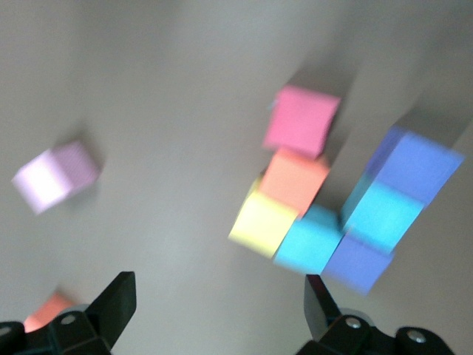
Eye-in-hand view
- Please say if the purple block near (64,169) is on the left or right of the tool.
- left
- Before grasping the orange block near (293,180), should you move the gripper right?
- yep
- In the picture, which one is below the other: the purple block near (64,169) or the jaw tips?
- the jaw tips
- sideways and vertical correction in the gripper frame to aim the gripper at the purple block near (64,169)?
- left by 8.9 inches / up by 2.3 inches
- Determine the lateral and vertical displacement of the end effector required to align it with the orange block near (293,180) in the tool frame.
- right by 2.7 inches / up by 1.9 inches
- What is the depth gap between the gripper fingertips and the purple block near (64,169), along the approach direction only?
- 8.9 inches
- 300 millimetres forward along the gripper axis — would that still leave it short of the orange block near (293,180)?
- nope
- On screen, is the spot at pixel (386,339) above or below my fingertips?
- below
